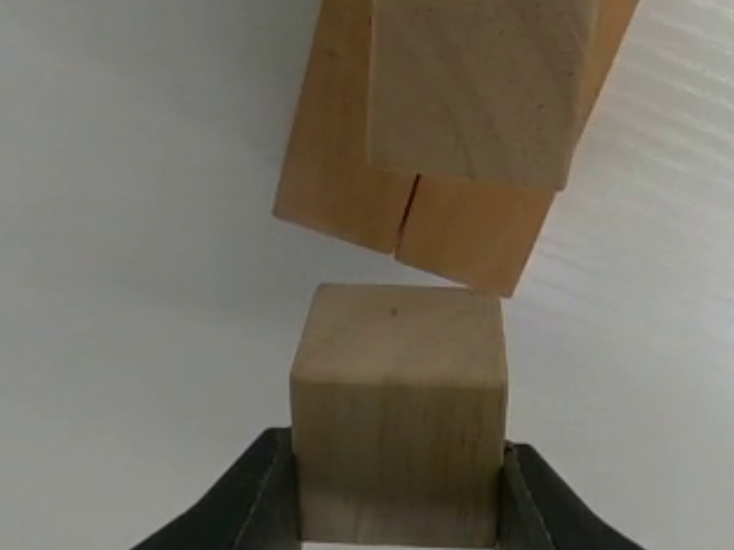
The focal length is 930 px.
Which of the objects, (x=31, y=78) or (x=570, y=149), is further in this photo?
(x=31, y=78)

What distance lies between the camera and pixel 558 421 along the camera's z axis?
0.21 m

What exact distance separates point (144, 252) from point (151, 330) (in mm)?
21

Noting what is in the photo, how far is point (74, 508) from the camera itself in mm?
254

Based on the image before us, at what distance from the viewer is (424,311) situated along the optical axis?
0.14 meters

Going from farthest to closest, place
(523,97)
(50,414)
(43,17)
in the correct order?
(50,414) → (43,17) → (523,97)

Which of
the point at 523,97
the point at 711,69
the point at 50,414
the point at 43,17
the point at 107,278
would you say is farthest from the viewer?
the point at 50,414

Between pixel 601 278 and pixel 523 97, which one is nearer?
pixel 523 97

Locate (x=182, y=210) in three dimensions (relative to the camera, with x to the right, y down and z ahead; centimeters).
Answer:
(-3.9, -1.3, 19.9)

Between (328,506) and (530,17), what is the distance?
7.4 cm

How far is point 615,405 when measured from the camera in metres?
0.20

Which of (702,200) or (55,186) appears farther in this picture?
(55,186)

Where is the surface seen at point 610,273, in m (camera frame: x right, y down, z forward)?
(0.050, 0.000, 0.187)

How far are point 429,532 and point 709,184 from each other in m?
0.09

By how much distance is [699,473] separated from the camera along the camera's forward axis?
208 mm

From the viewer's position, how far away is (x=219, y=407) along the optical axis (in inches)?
8.87

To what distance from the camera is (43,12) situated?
0.599 ft

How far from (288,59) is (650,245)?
0.260 feet

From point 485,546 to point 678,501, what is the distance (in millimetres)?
97

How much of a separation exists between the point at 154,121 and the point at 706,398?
5.13 inches

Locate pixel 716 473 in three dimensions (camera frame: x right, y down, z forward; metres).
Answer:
(0.080, 0.046, 0.207)

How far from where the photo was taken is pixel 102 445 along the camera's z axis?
0.24 meters

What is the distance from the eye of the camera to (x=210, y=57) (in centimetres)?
18.0
